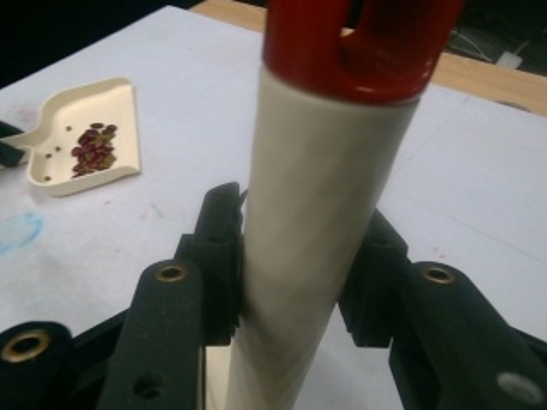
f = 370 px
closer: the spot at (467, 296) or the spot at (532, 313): the spot at (467, 296)
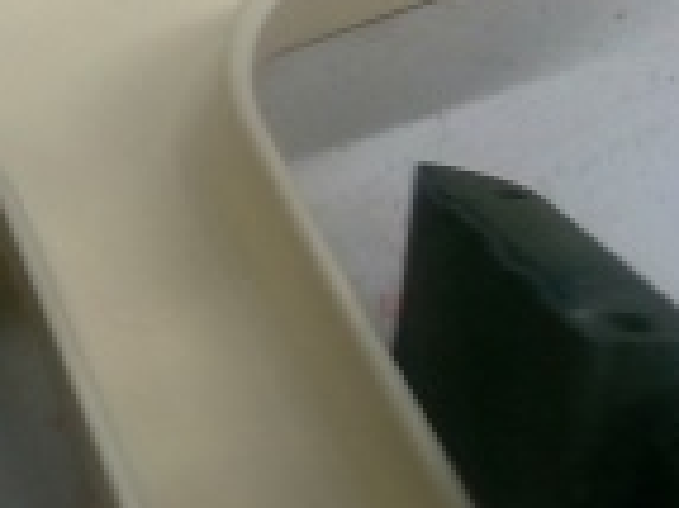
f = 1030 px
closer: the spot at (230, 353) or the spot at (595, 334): the spot at (595, 334)
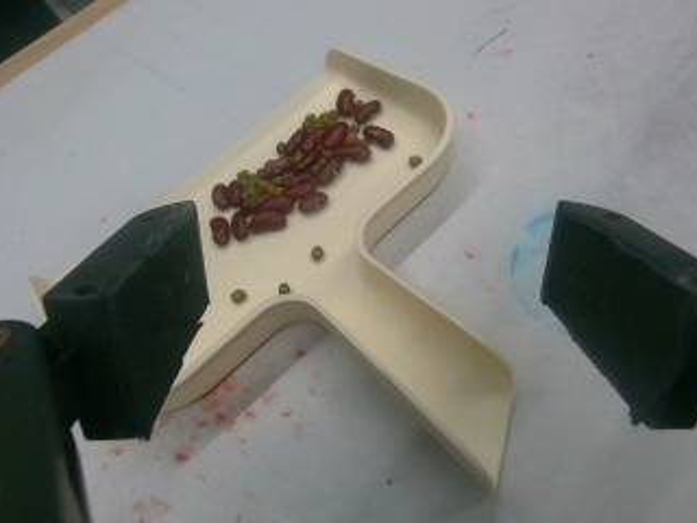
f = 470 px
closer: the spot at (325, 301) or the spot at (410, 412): the spot at (410, 412)
